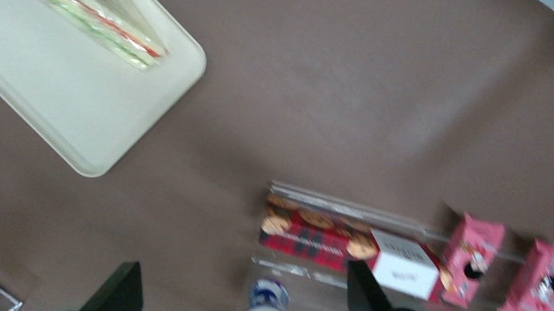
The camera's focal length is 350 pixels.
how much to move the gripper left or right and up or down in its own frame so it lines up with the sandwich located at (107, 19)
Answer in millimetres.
It's 208 millimetres to the left and 178 millimetres up in the gripper's frame.
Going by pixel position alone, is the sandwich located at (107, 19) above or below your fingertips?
In the picture, the sandwich located at (107, 19) is above the fingertips.
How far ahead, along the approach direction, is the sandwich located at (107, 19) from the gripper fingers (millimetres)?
Approximately 332 millimetres.
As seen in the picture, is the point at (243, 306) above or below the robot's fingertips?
The point at (243, 306) appears below the robot's fingertips in the picture.
